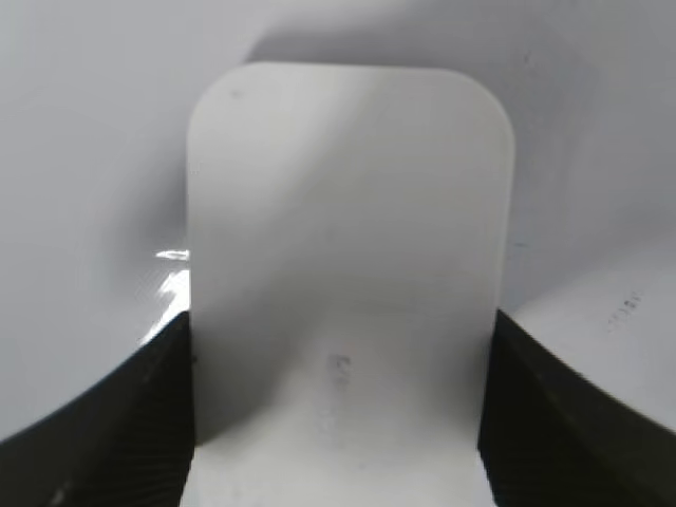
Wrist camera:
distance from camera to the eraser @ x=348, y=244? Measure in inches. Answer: Looks like 4.0 in.
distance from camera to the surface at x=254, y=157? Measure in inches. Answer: Looks like 3.8 in.
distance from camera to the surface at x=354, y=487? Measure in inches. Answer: Looks like 4.4 in.
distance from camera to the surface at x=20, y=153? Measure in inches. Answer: Looks like 5.4 in.
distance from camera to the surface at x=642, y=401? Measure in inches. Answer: Looks like 6.3 in.
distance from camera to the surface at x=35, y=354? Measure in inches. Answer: Looks like 6.1 in.
